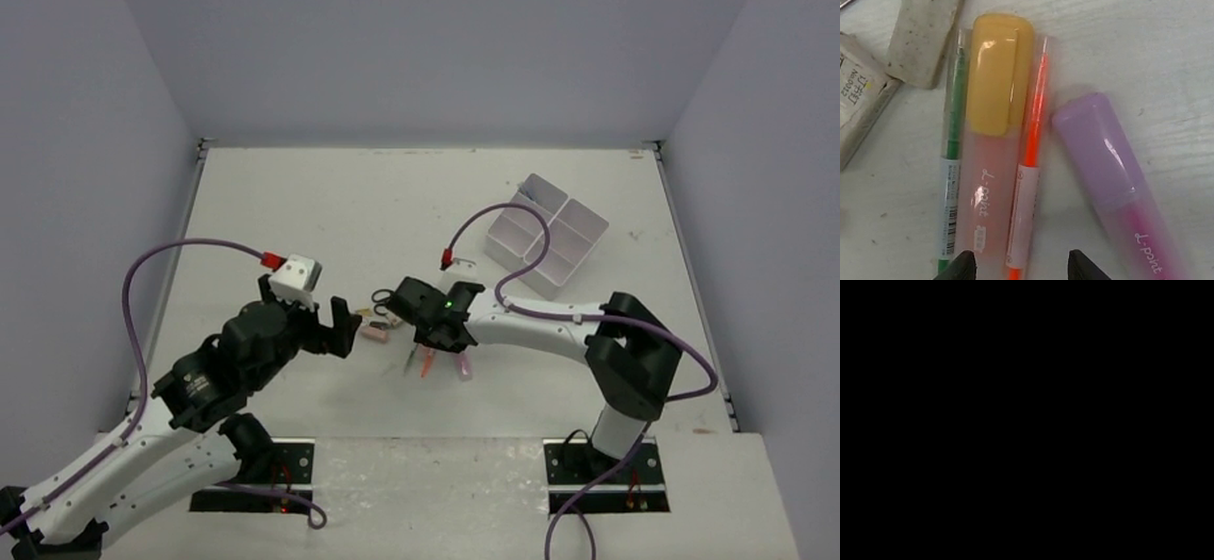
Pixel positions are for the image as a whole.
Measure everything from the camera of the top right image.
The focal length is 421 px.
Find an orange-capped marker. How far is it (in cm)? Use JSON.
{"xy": [995, 145], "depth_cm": 17.1}
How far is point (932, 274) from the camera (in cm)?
20.8
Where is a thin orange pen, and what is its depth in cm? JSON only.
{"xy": [1027, 198], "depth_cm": 18.4}
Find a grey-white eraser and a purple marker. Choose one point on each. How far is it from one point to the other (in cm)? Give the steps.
Grey-white eraser: pixel (931, 11), depth ≈ 15.9 cm
Purple marker: pixel (1125, 198), depth ≈ 16.9 cm
Gap in the image plane ≈ 10.4 cm
Depth gap = 16.9 - 15.9 = 1.0 cm
Straight-line distance = sqrt(gap in the image plane^2 + depth gap^2) = sqrt(10.4^2 + 1.0^2) = 10.4 cm
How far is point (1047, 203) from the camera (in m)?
0.19
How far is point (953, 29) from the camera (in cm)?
16.6
